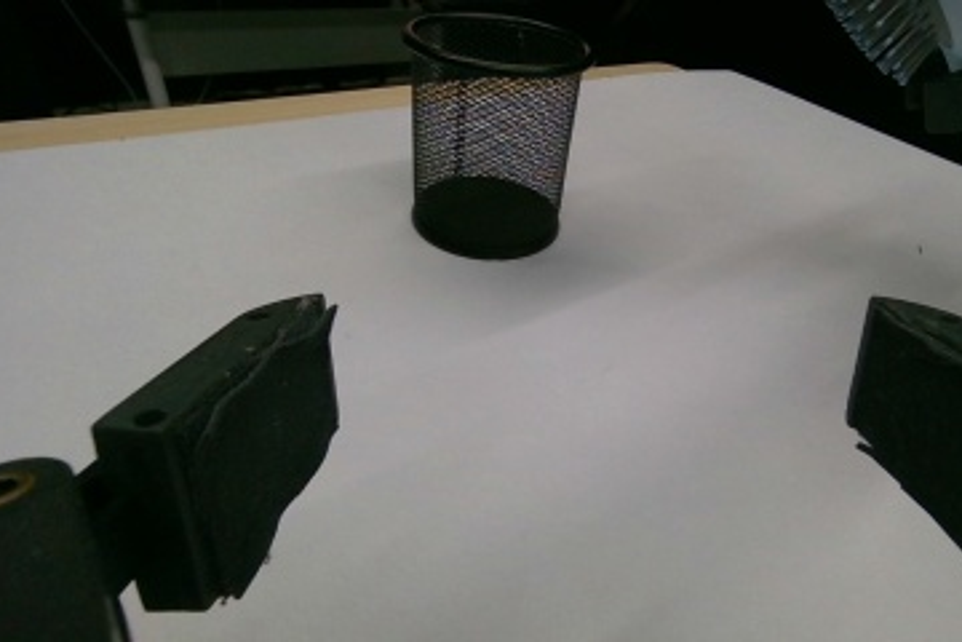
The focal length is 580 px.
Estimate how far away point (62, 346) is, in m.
0.220
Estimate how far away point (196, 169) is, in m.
0.334
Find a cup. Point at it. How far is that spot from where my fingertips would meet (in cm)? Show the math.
Where the fingertips would meet: at (606, 331), depth: about 11.2 cm
Cup: at (482, 212), depth: about 28.8 cm
Forward = object depth - fingertip depth = 28.8 - 11.2 = 17.6 cm
Right of the fingertips: about -4.6 cm
Down from the fingertips: about -5.6 cm
Total distance = sqrt(forward^2 + right^2 + down^2) = sqrt(17.6^2 + (-4.6)^2 + (-5.6)^2) = 19.0 cm
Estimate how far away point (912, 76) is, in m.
0.234
